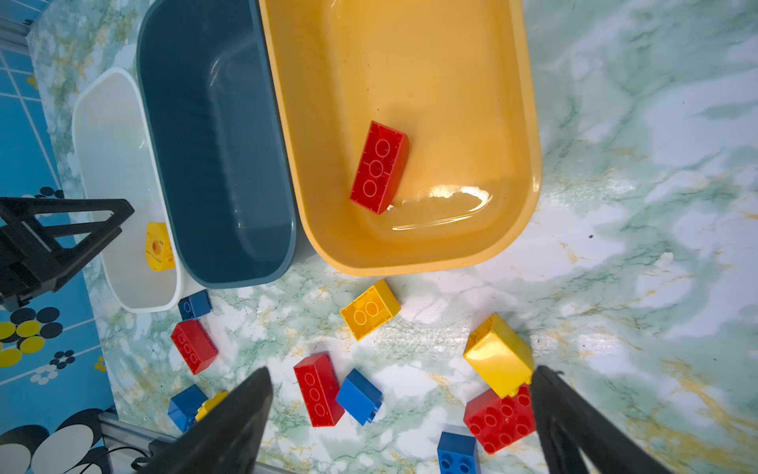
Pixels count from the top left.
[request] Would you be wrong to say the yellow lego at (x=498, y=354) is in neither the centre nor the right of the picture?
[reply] yes
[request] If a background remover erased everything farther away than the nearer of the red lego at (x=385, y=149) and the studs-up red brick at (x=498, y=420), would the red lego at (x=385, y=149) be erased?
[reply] yes
